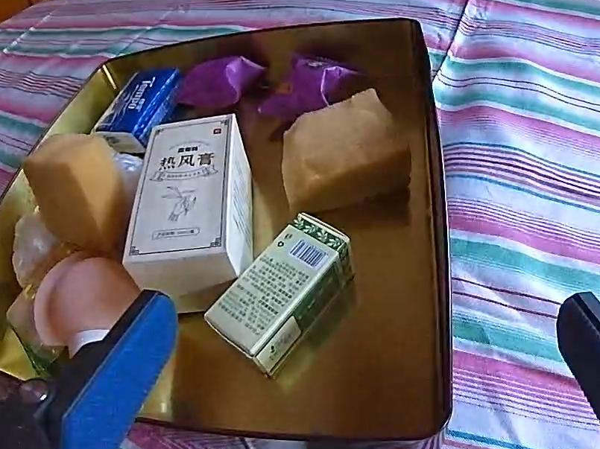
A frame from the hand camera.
Which way does the white printed box at pixel (194, 205) travel if it's shoved outward, away from the photo's middle, left or right?
Options: left | right
Answer: left
To blur out the part of the shallow gold metal tray at pixel (415, 354) for privacy, which half of the image can stay sharp, right or left?
Options: right | left
Answer: left
